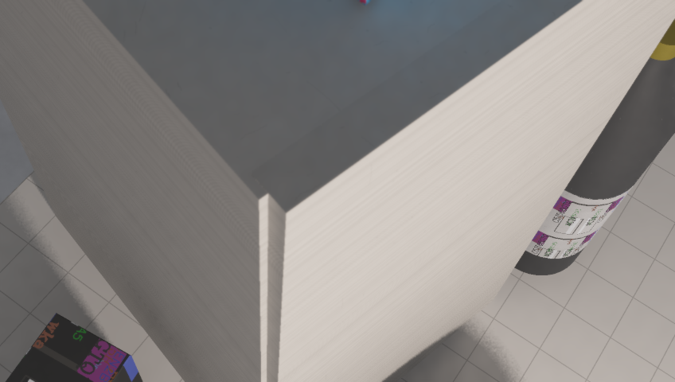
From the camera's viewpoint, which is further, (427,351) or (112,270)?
(427,351)

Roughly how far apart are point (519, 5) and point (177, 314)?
1.070ft

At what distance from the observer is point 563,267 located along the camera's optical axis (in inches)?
32.02

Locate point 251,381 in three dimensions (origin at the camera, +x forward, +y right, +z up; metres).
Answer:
(0.480, -0.046, -0.103)

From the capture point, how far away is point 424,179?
35.2 centimetres

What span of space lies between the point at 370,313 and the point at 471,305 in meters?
0.273

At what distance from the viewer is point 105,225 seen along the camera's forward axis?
23.02 inches

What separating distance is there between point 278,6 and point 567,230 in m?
0.483

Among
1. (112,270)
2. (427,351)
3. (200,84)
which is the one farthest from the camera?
(427,351)

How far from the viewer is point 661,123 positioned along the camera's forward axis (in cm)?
60.8

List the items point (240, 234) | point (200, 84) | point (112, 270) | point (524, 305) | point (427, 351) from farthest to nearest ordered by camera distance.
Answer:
point (524, 305) → point (427, 351) → point (112, 270) → point (240, 234) → point (200, 84)

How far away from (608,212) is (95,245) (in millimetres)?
410

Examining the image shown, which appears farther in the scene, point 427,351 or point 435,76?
point 427,351

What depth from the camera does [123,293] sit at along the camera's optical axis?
0.732 m

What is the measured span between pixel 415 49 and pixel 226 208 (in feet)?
0.282

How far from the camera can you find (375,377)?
2.158 ft

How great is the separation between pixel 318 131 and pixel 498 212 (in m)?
0.247

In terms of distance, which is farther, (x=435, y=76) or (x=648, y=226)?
(x=648, y=226)

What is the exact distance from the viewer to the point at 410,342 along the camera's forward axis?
64.9 cm

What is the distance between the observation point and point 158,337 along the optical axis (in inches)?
28.18

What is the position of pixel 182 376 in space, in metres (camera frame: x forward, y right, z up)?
(0.738, -0.128, -0.153)

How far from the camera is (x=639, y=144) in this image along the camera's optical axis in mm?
613

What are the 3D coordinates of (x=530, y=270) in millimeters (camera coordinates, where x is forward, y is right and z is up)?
(814, 176, -73)
